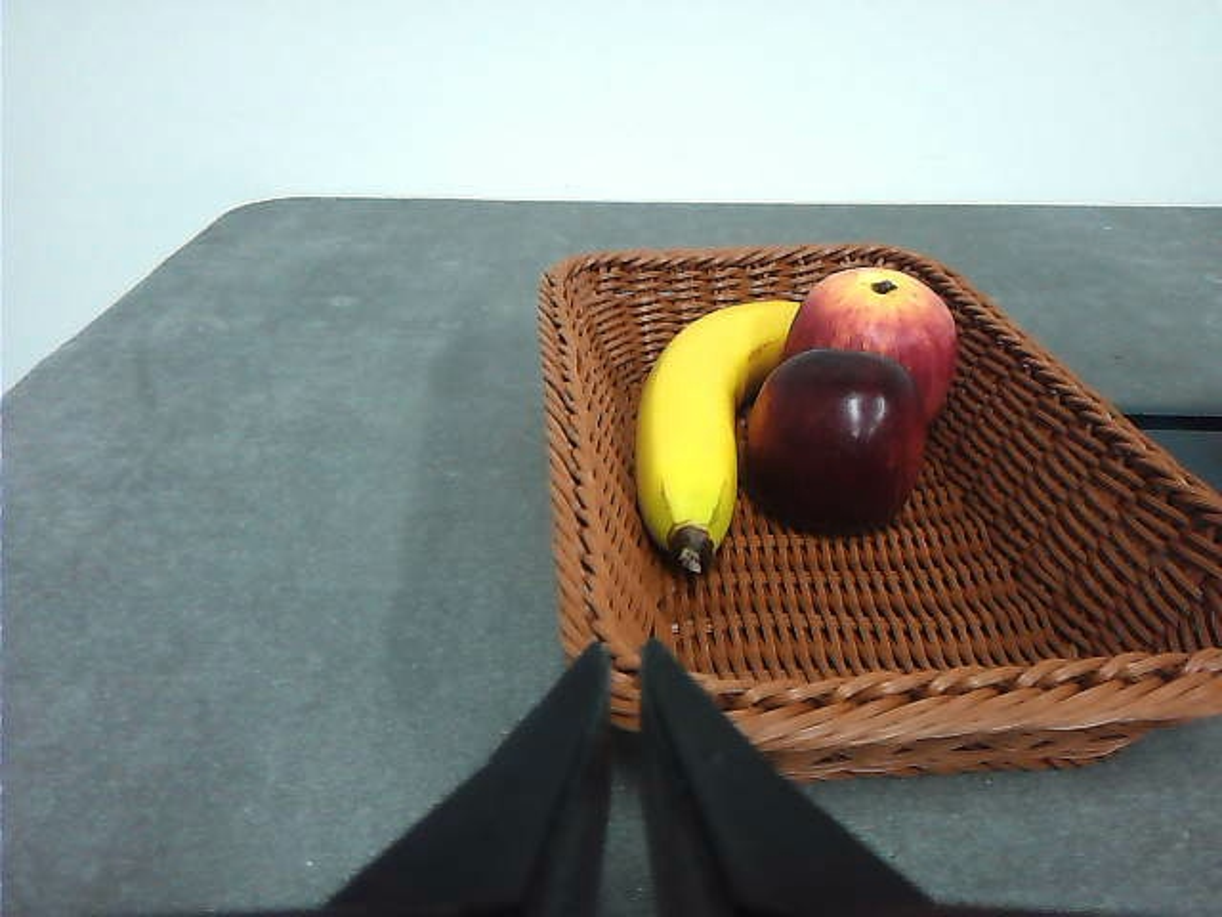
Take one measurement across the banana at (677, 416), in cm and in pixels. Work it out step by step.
Actual size ≈ 3.9 cm
Opposite edges: (640, 404), (734, 434)
Size in the image = sqrt((734 - 640)^2 + (434 - 404)^2) = 99 px
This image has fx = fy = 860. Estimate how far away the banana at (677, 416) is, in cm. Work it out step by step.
Distance = focal length * actual size / size in the image = 860 * 3.9 / 99 = 33.9 cm
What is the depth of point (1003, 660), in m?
0.273
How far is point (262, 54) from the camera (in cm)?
64.3
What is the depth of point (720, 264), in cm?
42.7
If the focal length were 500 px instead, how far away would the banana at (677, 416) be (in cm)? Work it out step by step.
Distance = focal length * actual size / size in the image = 500 * 3.9 / 99 = 19.7 cm
